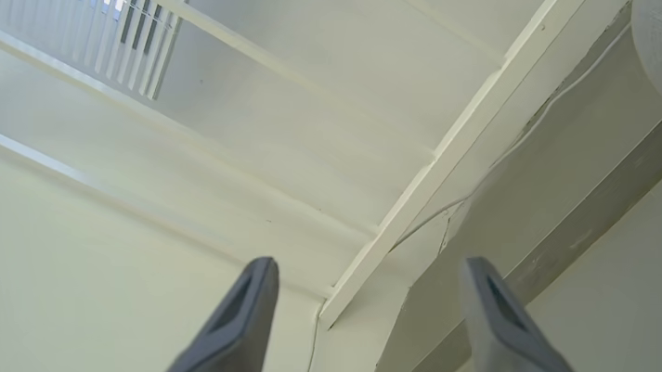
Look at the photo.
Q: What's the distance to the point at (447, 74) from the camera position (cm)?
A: 94.1 cm
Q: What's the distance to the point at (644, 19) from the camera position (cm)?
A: 35.6 cm
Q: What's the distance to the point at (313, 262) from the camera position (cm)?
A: 100.6 cm
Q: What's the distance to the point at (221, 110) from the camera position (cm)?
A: 100.9 cm
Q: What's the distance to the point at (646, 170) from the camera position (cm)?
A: 61.4 cm
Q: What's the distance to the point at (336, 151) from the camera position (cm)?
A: 104.6 cm
